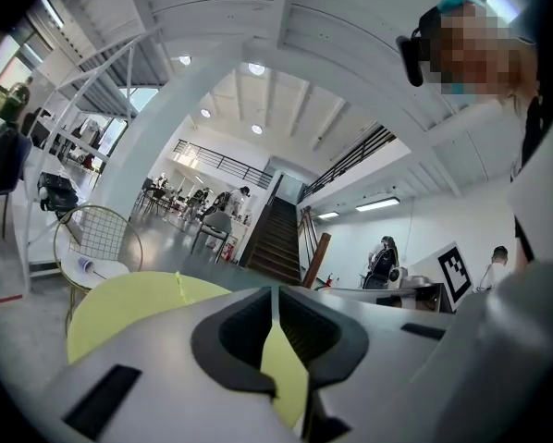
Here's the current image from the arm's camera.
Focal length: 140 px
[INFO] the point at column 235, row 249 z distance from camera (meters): 2.5
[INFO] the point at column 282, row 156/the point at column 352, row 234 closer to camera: point at column 352, row 234
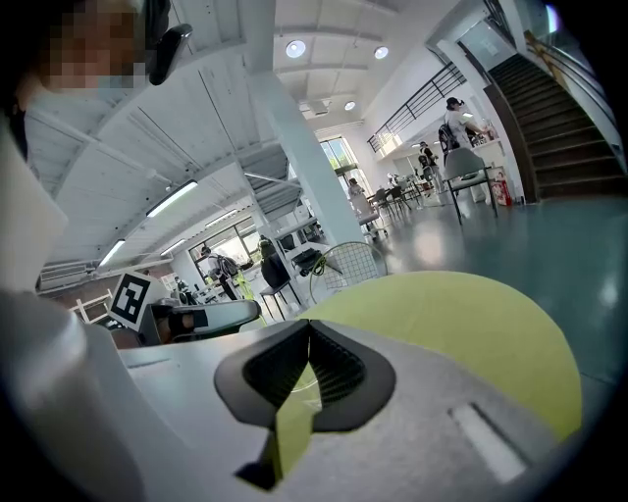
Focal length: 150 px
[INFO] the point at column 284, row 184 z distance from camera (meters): 1.3
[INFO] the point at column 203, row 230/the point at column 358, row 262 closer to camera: point at column 358, row 262
